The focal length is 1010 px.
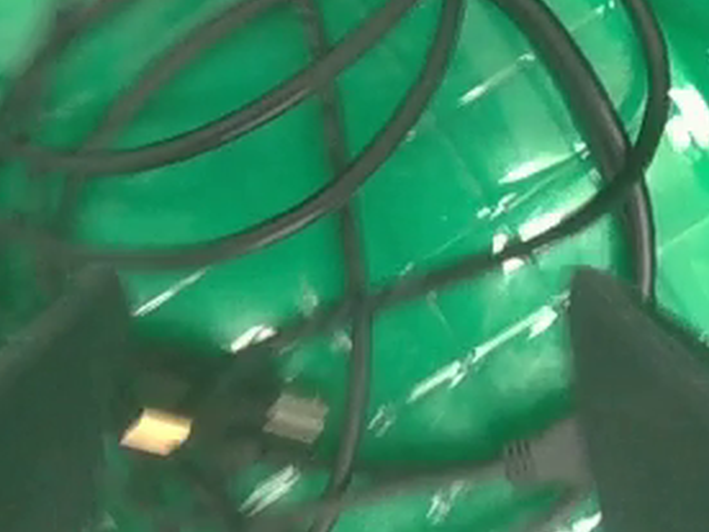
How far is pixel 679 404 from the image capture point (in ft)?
0.34

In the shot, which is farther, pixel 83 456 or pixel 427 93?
pixel 427 93

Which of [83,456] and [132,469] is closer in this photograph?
[83,456]

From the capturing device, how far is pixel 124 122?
246 mm

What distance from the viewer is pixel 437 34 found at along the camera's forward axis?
23.3 cm

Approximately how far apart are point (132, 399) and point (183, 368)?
0.047ft

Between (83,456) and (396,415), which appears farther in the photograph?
(396,415)

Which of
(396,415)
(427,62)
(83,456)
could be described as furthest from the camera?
(396,415)

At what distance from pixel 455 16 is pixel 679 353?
142 mm

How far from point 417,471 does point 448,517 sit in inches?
0.63

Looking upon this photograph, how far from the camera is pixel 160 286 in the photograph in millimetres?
252

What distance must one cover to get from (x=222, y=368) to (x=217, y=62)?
0.250ft

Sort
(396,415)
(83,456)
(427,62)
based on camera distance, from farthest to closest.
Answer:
(396,415) > (427,62) > (83,456)

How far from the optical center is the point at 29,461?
110 mm

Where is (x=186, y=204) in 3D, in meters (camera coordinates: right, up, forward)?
(-0.043, 0.016, 0.253)

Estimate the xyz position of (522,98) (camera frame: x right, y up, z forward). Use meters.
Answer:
(0.042, 0.042, 0.248)

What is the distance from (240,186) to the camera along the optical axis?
252mm

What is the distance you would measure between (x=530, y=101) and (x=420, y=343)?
0.07 m

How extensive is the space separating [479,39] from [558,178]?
40 mm

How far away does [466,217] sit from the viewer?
252 millimetres

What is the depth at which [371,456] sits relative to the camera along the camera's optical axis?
0.26 meters

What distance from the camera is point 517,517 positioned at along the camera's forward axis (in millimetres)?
261

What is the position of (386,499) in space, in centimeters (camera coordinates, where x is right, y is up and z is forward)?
(0.8, -5.8, 25.7)
